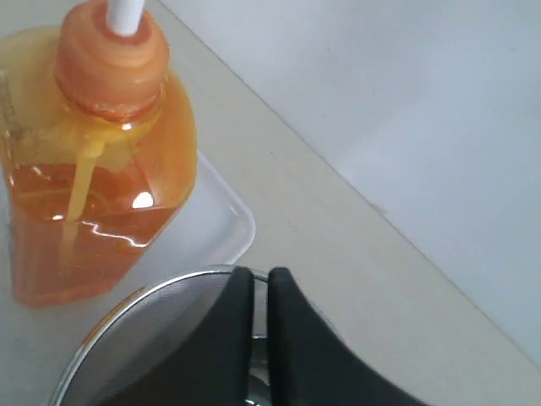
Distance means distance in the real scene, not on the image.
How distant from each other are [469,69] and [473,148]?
79 millimetres

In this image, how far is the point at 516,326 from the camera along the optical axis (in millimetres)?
510

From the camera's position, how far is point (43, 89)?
15.1 centimetres

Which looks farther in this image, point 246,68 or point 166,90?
point 246,68

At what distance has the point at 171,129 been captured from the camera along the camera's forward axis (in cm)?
17.6

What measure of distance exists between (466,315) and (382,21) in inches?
13.68

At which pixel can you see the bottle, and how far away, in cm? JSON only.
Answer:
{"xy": [94, 161], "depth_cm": 15.9}

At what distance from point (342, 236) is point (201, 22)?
0.978ft

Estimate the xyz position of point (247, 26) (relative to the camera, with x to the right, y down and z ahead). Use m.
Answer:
(-0.024, -0.175, 0.463)

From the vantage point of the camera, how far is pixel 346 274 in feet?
1.446

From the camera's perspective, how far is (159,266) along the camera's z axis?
1.164 feet

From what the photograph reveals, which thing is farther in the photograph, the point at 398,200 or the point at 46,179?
the point at 398,200

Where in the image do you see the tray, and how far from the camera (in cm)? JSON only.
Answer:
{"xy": [221, 216], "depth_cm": 40.6}

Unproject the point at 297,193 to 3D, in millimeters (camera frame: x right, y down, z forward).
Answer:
(31, 9, 465)

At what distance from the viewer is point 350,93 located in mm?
441

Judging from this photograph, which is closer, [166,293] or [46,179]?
[46,179]

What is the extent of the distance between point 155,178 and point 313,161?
33.9 cm

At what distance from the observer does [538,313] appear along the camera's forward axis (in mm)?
481

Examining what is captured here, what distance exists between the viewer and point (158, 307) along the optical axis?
0.958ft
